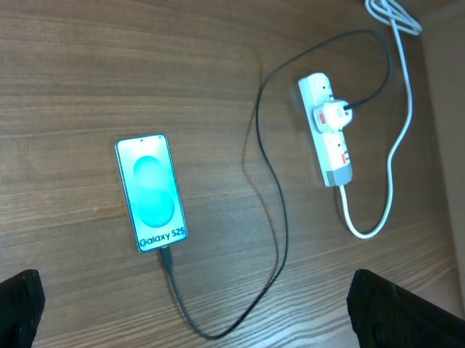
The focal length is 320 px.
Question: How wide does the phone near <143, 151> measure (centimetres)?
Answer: about 7.0 centimeters

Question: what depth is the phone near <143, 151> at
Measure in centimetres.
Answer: about 41.4 centimeters

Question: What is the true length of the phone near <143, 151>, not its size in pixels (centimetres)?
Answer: about 14.7 centimeters

